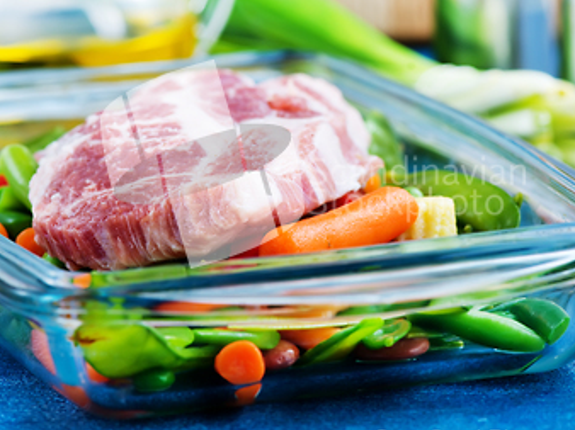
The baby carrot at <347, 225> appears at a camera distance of 435 mm.
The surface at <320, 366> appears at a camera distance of 403 mm.
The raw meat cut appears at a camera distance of 434 mm.
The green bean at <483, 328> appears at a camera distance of 403 mm.
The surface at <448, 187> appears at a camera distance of 479 mm.
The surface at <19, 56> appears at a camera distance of 663 mm.
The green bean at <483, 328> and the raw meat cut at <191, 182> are 100 mm apart.
